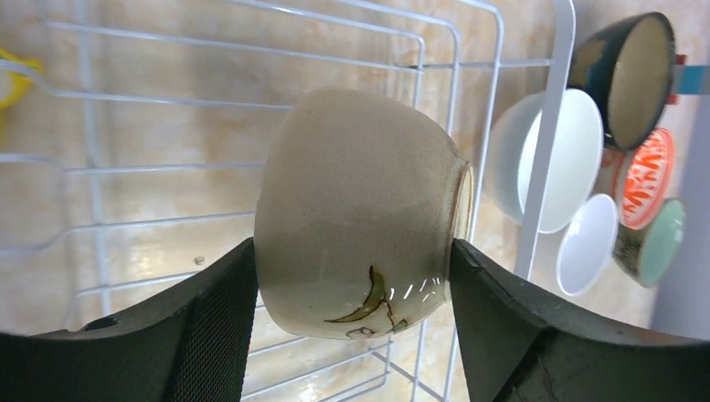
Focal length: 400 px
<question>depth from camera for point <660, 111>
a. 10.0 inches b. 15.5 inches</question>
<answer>b</answer>
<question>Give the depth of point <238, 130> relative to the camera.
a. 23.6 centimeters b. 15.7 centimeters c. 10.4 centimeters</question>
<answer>a</answer>
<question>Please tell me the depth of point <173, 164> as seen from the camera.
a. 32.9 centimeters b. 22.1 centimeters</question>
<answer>b</answer>
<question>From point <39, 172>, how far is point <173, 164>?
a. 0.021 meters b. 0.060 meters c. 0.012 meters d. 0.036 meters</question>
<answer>b</answer>
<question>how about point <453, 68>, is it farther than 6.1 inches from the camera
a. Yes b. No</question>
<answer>a</answer>
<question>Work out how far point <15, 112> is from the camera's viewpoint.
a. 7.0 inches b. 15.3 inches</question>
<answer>a</answer>
